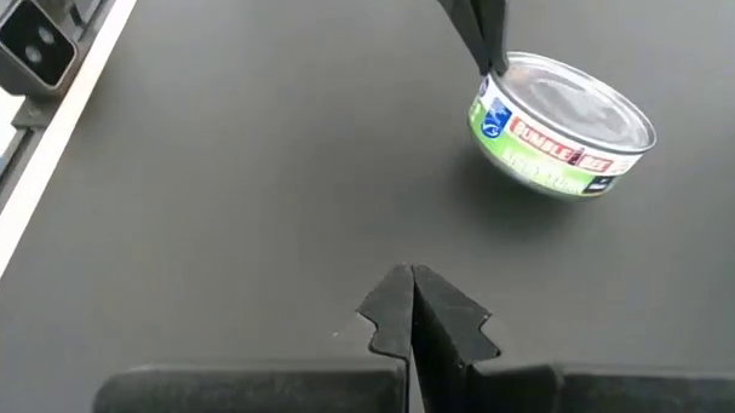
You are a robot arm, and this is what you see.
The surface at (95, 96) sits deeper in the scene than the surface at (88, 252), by 5.8 cm.
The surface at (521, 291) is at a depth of 19.9 cm.
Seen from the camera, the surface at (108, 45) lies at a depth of 30.3 cm.
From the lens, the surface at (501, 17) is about 17.1 cm away.
